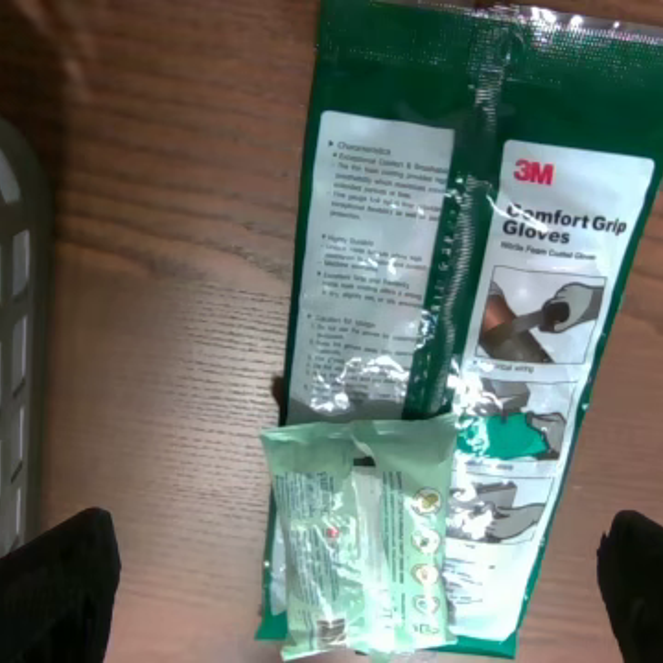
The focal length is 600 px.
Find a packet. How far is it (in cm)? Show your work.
Location: (360, 507)
Opposite edges: (283, 542), (445, 532)
Size in pixels = sqrt((445 - 283)^2 + (542 - 532)^2) = 162 px
Actual size ≈ 7.0 cm
Depth = focal length * actual size / size in pixels = 600 * 7.0 / 162 = 25.9 cm
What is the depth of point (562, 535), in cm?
30.2
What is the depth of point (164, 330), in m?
0.26
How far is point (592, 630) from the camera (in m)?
0.33
